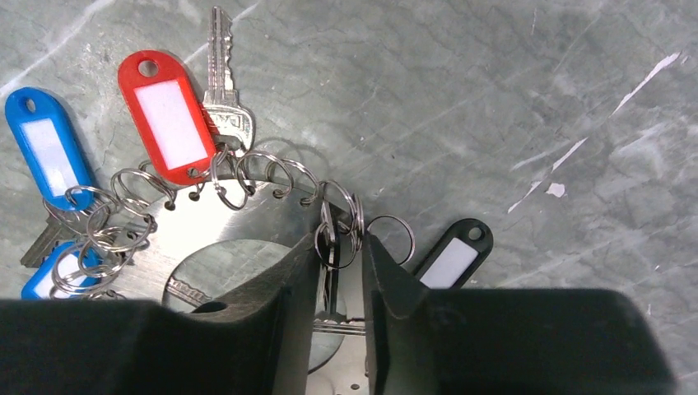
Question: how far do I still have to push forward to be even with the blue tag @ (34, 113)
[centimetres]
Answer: 2.6

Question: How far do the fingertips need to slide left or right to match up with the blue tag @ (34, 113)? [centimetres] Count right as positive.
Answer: -11.4

